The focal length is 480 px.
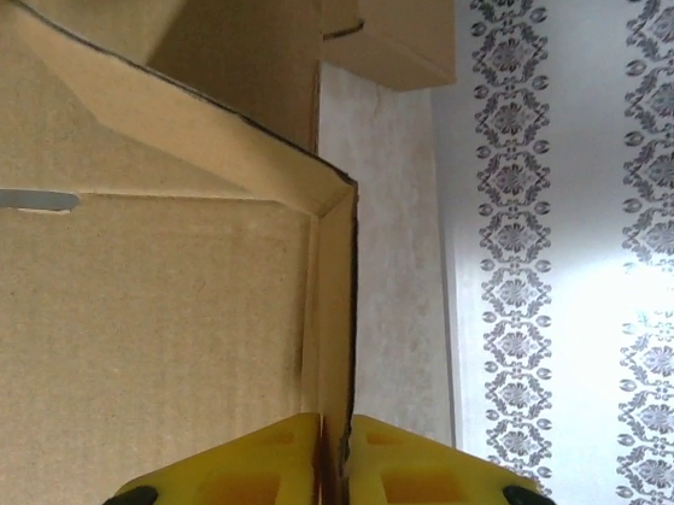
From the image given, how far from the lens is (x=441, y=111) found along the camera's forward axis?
504mm

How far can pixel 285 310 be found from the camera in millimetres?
112

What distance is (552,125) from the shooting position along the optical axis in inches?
17.89

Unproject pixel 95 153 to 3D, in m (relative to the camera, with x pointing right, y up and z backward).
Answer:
(-0.056, 0.023, -0.109)

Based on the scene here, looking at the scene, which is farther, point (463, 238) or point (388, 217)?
point (463, 238)

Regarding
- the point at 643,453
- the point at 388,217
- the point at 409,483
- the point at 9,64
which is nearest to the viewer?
the point at 409,483

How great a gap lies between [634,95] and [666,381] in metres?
0.27

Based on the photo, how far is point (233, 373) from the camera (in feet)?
0.37

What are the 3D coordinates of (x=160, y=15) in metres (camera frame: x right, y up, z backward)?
(-0.040, 0.055, -0.108)

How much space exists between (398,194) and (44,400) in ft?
1.14

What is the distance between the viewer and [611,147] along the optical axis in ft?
1.42

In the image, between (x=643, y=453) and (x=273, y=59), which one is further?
(x=643, y=453)

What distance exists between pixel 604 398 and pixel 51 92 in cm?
53.7

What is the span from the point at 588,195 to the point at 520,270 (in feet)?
0.32

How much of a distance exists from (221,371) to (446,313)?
0.45 metres

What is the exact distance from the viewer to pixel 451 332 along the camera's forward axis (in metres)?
0.54

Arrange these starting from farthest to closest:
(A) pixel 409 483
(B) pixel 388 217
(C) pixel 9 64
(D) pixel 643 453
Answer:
(D) pixel 643 453 > (B) pixel 388 217 > (C) pixel 9 64 > (A) pixel 409 483

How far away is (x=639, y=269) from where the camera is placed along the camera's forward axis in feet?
1.45

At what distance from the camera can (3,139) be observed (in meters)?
0.11

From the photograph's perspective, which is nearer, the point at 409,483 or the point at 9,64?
the point at 409,483

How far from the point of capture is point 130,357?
0.358ft

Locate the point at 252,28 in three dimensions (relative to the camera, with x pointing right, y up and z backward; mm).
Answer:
(-20, 52, -110)

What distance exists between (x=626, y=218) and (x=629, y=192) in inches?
0.96
